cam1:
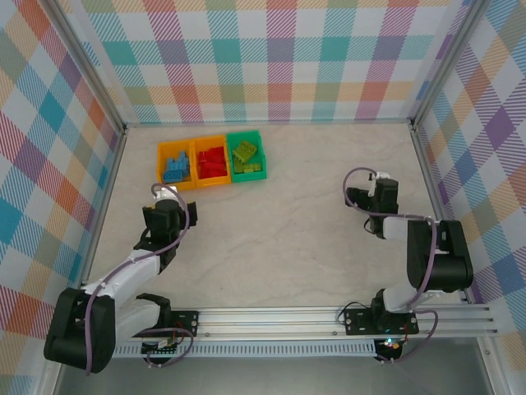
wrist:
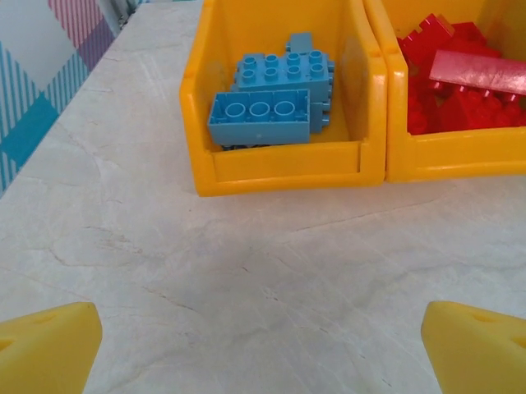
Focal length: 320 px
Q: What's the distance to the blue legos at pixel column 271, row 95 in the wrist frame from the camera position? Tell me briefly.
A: Estimated at 21.2cm.
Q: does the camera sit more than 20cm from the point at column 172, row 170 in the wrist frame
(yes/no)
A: yes
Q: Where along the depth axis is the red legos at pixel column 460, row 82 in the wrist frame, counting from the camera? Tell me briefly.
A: Roughly 20.7cm.
